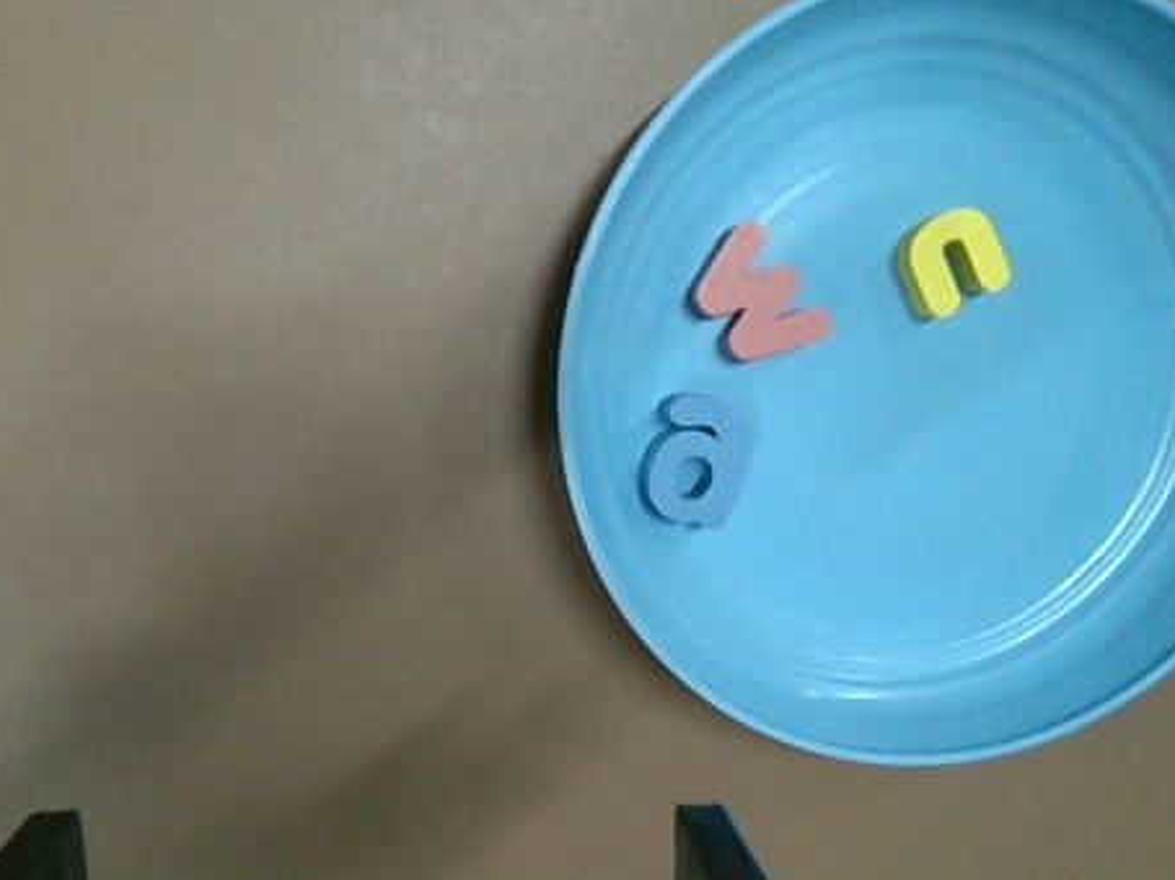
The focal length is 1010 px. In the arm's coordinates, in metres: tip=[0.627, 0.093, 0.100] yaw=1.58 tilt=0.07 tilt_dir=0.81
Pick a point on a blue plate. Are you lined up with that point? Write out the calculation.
Blue plate: at (1002, 503)
Where the gripper would land: (384, 620)
Offset right in the picture ≈ 0.165 m
Offset up in the picture ≈ 0.028 m
Picture right, in the arm's axes = (cos(yaw), sin(yaw)) = (cos(1.58), sin(1.58)) = (-0.009, 1.000)
Picture up, in the arm's axes = (-sin(yaw), cos(yaw)) = (-1.000, -0.009)
Move = offset right * picture right + offset up * picture up = 0.165 * (-0.009, 1.000) + 0.028 * (-1.000, -0.009) = (-0.029, 0.165) m
Target = tip + move = (0.627, 0.093) + (-0.029, 0.165) = (0.598, 0.258) m
Distance to move = sqrt((-0.029)^2 + 0.165^2) = 0.168 m
Lined up (within 0.02 m)? 0.168 >= 0.02, so no
